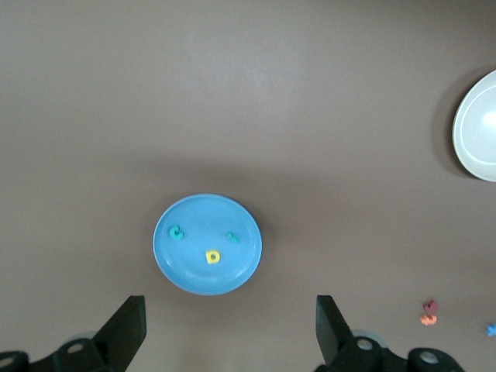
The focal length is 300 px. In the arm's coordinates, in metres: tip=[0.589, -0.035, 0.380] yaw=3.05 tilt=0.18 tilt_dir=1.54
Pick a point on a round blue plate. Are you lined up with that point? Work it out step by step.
Round blue plate: at (207, 244)
Going straight down, the gripper lands at: (241, 167)
Gap right in the image ~ -0.069 m
Gap up in the image ~ -0.145 m
Image right, in the arm's axes = (cos(yaw), sin(yaw)) = (cos(3.05), sin(3.05)) = (-0.996, 0.091)
Image up, in the arm's axes = (-sin(yaw), cos(yaw)) = (-0.091, -0.996)
Move = gap right * image right + gap up * image up = -0.069 * (-0.996, 0.091) + (-0.145) * (-0.091, -0.996) = (0.082, 0.138) m
Goal = tip + move = (0.589, -0.035) + (0.082, 0.138) = (0.671, 0.103) m
Distance to move = sqrt(0.082**2 + 0.138**2) = 0.161 m
Lined up (within 0.02 m)? 0.161 >= 0.02, so no
